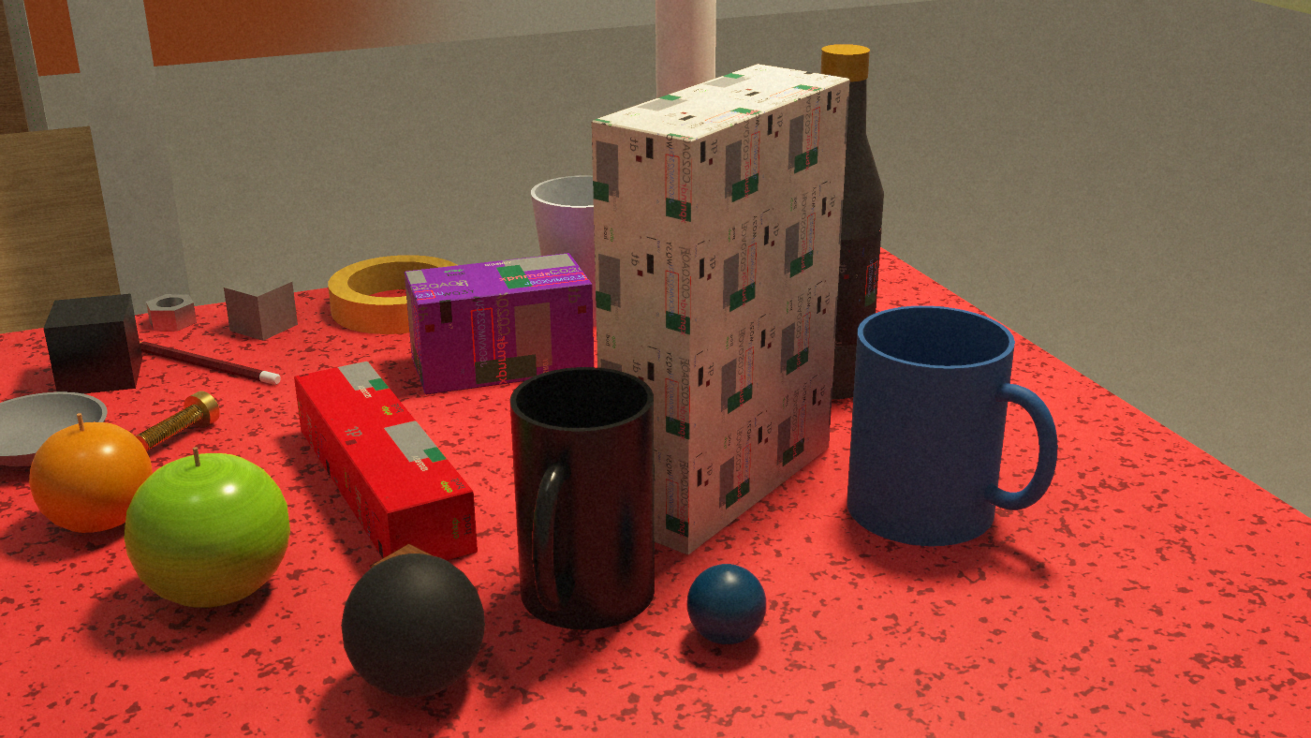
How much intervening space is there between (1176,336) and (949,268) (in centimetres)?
54.8

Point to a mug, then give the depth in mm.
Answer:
[936,426], 742 mm

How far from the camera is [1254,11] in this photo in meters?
5.851

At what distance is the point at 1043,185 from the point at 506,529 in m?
3.173

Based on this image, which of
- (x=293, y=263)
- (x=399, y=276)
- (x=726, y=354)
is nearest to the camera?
(x=726, y=354)

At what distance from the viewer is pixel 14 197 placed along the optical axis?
2544mm

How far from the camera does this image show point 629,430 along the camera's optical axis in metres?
0.666

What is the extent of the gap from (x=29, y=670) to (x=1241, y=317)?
2.700 metres

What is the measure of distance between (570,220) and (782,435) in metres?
0.274

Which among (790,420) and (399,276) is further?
(399,276)

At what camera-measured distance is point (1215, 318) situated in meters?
2.882

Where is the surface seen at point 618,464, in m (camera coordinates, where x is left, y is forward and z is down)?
(0.018, 0.669, 0.046)

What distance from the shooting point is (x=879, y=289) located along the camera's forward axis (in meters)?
1.119

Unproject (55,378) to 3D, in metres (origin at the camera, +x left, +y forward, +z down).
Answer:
(0.410, 0.944, 0.007)

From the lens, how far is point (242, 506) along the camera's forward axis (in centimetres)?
69.4

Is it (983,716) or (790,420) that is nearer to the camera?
(983,716)

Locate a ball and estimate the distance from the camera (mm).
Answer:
(727,604), 670 mm

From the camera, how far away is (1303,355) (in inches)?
106.94

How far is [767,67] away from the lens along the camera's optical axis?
2.624ft
